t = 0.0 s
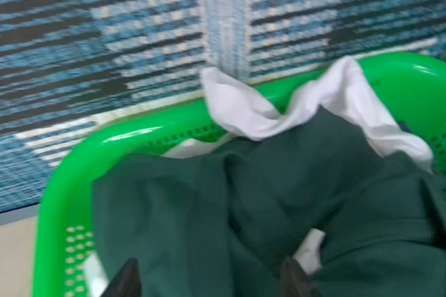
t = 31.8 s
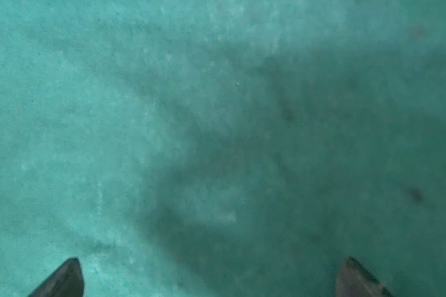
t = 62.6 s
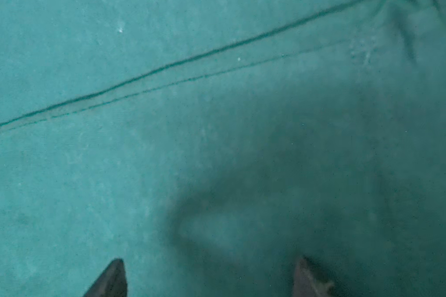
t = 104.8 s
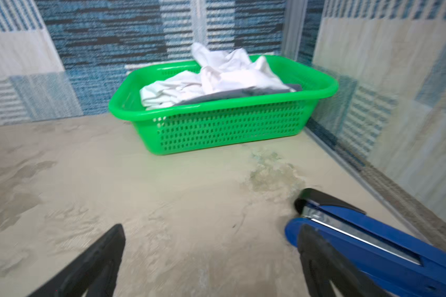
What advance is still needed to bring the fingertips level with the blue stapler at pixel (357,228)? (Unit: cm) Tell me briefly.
It's 5.6 centimeters.
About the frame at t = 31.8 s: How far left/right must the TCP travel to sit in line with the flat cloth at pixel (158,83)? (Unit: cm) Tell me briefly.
1.9 centimeters left to line up with the flat cloth at pixel (158,83).
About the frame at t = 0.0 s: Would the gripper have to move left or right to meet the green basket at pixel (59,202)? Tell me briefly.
Should be left.
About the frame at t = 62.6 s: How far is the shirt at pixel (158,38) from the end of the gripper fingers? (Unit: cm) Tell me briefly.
Around 8.6 centimeters to the shirt at pixel (158,38).
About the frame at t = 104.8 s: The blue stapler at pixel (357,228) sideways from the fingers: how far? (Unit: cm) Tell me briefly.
About 14.8 centimeters right.
